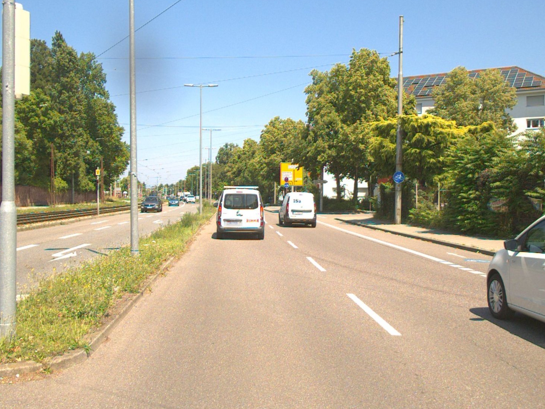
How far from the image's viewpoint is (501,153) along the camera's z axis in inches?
899

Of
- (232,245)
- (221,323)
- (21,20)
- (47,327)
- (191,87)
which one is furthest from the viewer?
(191,87)

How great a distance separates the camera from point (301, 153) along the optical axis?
61667 millimetres

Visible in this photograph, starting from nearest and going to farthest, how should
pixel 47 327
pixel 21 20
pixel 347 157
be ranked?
pixel 21 20, pixel 47 327, pixel 347 157

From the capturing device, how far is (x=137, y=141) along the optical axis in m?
13.3

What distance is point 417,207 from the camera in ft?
106

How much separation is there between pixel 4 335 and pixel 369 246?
15376 mm

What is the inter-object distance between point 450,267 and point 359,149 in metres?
45.1

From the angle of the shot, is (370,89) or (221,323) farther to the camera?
(370,89)

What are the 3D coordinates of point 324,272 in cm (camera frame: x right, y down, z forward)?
(109, 135, 1273)

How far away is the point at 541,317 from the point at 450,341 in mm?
1257

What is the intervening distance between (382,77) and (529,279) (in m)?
56.7

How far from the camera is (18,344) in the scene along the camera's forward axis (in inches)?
214

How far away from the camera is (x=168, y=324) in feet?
24.2

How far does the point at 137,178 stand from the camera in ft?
43.8

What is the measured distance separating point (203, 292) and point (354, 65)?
177ft

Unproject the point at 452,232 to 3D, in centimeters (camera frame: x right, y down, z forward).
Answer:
(773, 114, 2641)

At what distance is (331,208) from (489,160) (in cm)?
3839

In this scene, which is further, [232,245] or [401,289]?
[232,245]

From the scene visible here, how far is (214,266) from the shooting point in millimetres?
13637

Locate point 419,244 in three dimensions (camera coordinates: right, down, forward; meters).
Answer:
(5.27, 1.35, 21.94)

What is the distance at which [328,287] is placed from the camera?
1055 centimetres
